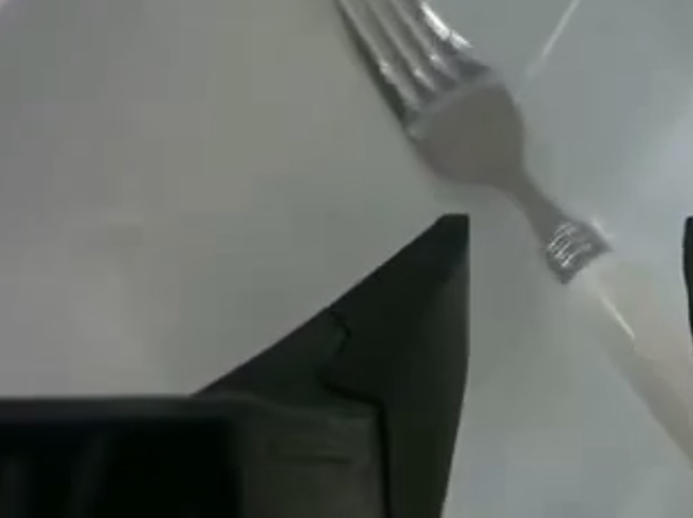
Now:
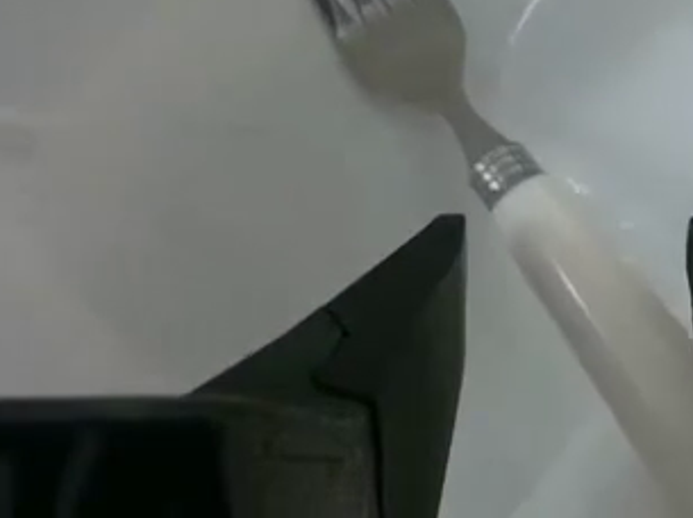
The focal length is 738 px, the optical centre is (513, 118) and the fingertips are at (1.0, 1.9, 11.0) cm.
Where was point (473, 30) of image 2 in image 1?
[529, 115]
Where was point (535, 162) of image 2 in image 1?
[602, 239]
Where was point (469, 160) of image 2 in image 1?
[540, 239]
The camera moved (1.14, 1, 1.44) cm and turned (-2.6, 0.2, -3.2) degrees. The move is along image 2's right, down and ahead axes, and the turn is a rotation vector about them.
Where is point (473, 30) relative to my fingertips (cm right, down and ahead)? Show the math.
Match in image 1: (529, 115)
Lens distortion: small
With the camera's turn undone = (529, 115) rotated by (2.6, -0.2, 3.2) degrees = (528, 82)
Disparity in x = 528 - 473 = 55 px
Pixels from centre = 528 - 513 = 15 px
Depth = (focal length * move right - pixels from centre * move ahead) / disparity = (738 * 1.14 - 15 * 1.44) / 55 = (841.32 - 21.6) / 55 = 819.72 / 55 = 14.9 cm
Right of the camera = (x - centre x) * depth / focal length = (473 - 513) * 14.9 / 738 = -0.8 cm
Down from the camera = (y - centre y) * depth / focal length = (30 - 118) * 14.9 / 738 = -1.8 cm
From the fingertips = (right, down, depth) - fingertips = (-0.8, -1.8, 14.9) - (1.0, 1.9, 11.0) = (-1.8, -3.7, 3.9) cm
Between the fingers? no
